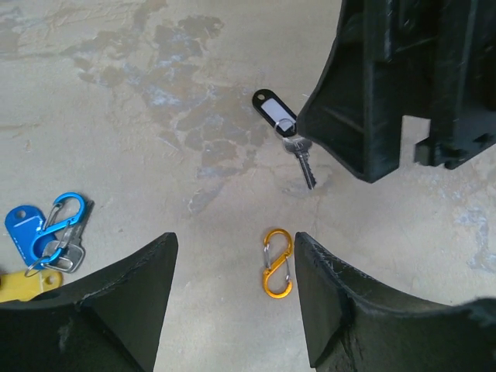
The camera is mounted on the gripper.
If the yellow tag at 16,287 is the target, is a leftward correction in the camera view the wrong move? No.
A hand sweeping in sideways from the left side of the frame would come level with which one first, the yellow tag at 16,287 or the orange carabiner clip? The yellow tag.
